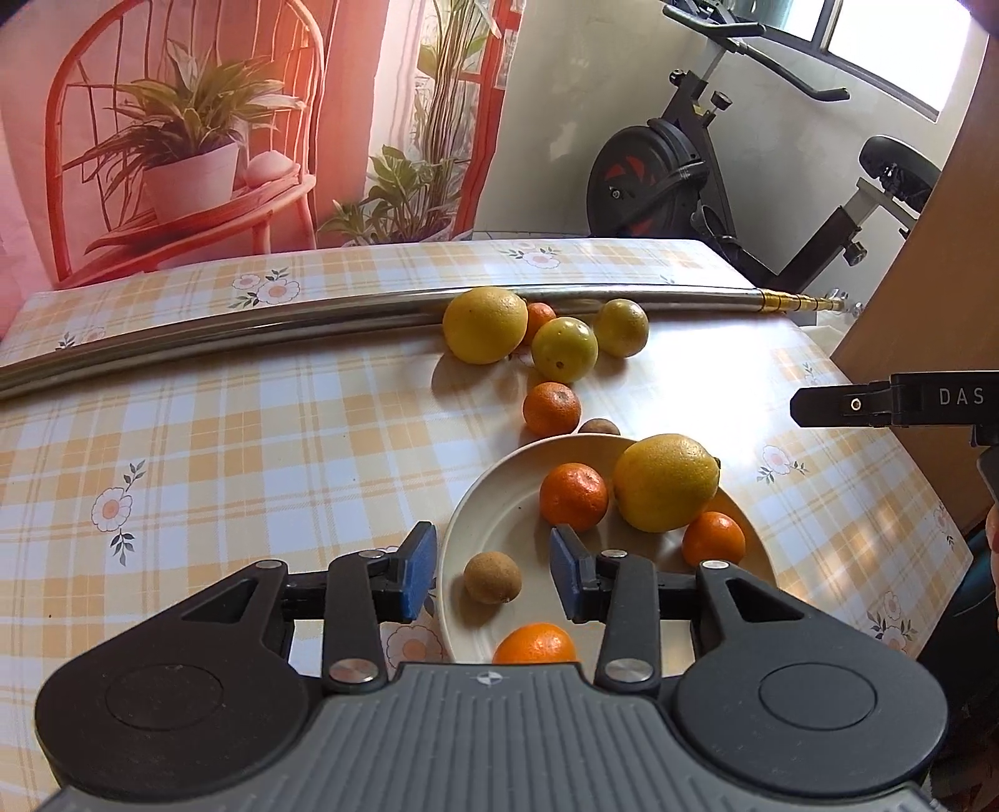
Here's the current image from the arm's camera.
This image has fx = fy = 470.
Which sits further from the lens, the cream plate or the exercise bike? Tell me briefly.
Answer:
The exercise bike, I'd say.
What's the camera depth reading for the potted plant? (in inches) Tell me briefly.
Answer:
16 inches.
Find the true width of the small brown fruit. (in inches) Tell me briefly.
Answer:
Something like 1 inch.
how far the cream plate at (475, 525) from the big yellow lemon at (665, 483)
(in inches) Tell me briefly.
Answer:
Roughly 4 inches.
